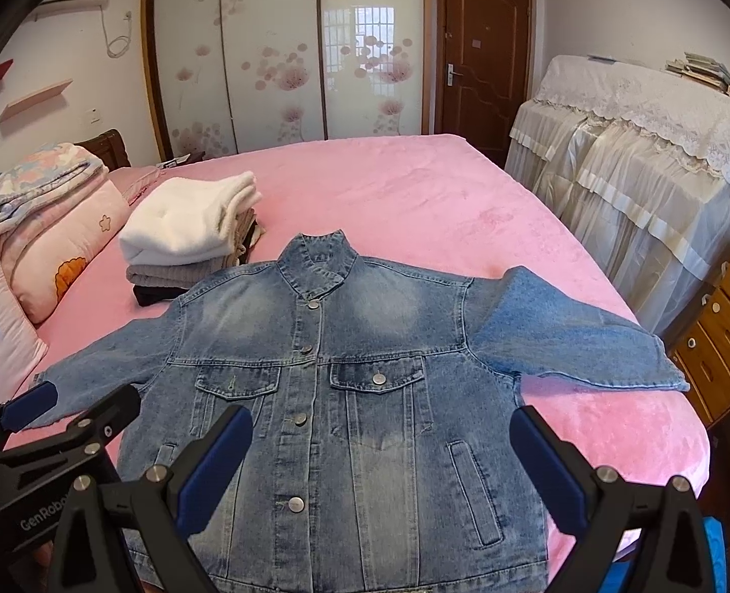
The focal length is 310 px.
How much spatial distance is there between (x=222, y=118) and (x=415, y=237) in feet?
6.922

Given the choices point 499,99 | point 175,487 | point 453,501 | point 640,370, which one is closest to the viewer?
point 175,487

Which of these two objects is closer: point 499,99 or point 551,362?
point 551,362

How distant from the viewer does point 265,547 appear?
228 mm

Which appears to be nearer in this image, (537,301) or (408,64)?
(537,301)

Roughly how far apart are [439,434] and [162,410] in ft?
1.233

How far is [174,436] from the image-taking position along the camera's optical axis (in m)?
0.326

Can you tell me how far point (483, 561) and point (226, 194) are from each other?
2.327ft

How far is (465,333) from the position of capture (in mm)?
427

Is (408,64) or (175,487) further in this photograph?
(408,64)

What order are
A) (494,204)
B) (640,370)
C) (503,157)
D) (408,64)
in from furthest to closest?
(503,157) > (408,64) > (494,204) > (640,370)

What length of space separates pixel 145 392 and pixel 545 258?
30.45 inches

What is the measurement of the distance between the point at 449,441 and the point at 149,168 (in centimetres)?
190.7

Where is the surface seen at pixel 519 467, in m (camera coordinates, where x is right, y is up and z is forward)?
(0.171, -0.189, 0.277)

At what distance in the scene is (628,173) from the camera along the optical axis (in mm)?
785

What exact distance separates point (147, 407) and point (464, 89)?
9.896 feet

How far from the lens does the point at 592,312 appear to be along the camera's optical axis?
443 mm

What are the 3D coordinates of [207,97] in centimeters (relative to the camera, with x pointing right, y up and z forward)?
(-119.2, 150.6, 175.2)

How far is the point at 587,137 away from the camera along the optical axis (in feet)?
3.254

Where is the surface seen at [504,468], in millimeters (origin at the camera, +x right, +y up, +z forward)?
(153, -188, 280)

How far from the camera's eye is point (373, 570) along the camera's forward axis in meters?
0.213

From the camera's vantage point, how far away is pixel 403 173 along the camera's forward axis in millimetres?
1000

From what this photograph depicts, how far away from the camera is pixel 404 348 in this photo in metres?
0.422
